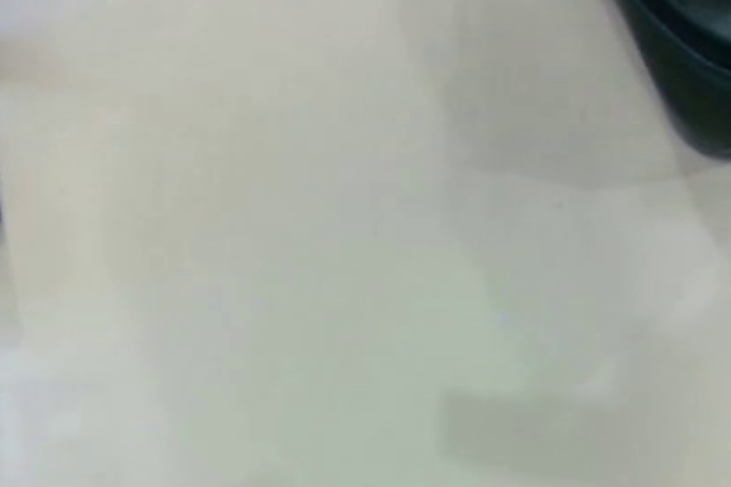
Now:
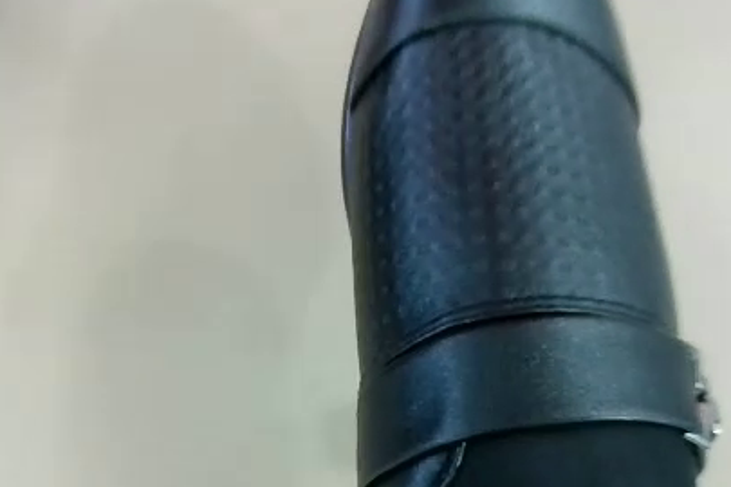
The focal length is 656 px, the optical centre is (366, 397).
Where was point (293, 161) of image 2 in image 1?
[236, 80]
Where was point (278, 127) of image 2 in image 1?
[219, 58]
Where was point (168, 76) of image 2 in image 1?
[131, 56]
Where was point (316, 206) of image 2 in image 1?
[263, 108]
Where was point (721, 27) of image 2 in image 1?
out of view
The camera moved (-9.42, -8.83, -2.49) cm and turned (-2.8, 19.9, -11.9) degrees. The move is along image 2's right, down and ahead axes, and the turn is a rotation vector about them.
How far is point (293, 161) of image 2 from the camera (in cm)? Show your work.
Match in image 1: (236, 80)
Lens distortion: too large to triangulate
Estimated depth ≈ 28.5 cm
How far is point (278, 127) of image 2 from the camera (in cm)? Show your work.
Match in image 1: (219, 58)
Lens distortion: too large to triangulate
Estimated depth ≈ 28.2 cm
